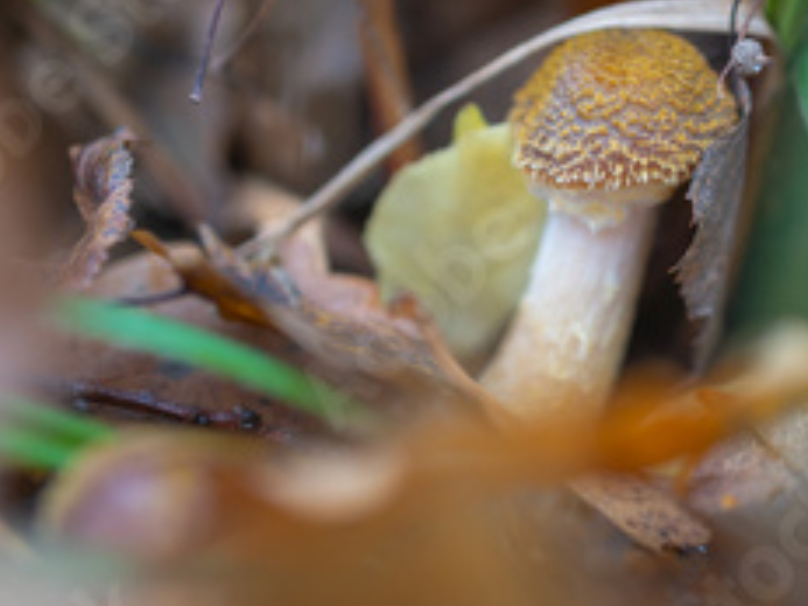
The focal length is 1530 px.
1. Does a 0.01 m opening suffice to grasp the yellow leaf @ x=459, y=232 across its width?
No
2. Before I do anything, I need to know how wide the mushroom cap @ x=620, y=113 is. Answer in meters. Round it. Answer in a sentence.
A grasp on the mushroom cap @ x=620, y=113 requires a jaw opening of about 0.03 m.
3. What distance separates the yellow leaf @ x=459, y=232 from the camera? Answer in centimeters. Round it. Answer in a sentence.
From the lens, the yellow leaf @ x=459, y=232 is about 22 cm away.
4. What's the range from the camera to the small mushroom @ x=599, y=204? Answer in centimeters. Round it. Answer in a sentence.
From the viewpoint of this photo, the small mushroom @ x=599, y=204 is 20 cm away.
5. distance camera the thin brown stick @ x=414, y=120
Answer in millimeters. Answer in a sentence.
The thin brown stick @ x=414, y=120 appears at a camera distance of 208 mm.
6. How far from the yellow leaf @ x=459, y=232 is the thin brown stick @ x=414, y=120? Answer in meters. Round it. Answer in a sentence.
The distance from the thin brown stick @ x=414, y=120 to the yellow leaf @ x=459, y=232 is 0.02 m.
